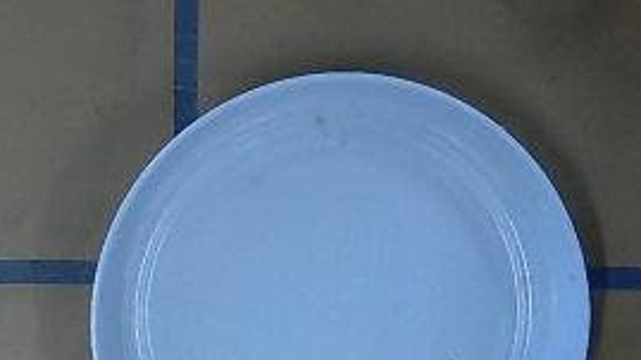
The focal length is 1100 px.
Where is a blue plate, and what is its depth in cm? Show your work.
Pixel: (344, 294)
Opposite edges: (94, 319), (587, 319)
Span in pixels = 587 − 94 = 493 px
True span ≈ 20.1 cm
Depth = focal length × true span / span in pixels = 1100 × 20.1 / 493 = 44.8 cm
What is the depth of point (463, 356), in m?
0.47
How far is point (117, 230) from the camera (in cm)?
44.4
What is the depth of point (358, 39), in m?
0.46
